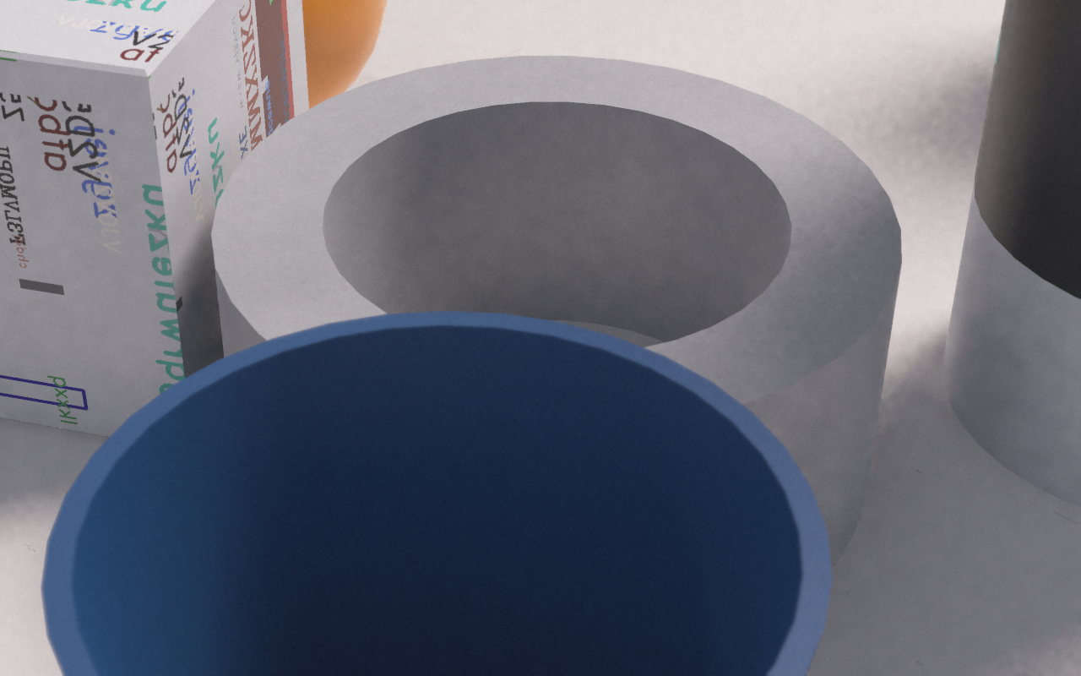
1. What's the as-the-crow-flies distance from the spot at pixel (453, 544) to the spot at pixel (662, 188)? [meters]
0.117 meters
2. Estimate how far the spot at pixel (443, 561) lies from the spot at pixel (336, 316) in the physical scene. [meters]
0.053 meters
3. Give me the difference in range between the spot at pixel (319, 314) and the spot at pixel (310, 500), the first being farther. [meters]
0.048 meters
4. Please tell me the depth of the spot at pixel (443, 561) as seen from the camera. [meters]
0.243 meters
5. Estimate the depth separation of the spot at pixel (336, 316) relative to the spot at pixel (453, 544). [meters]
0.039 meters
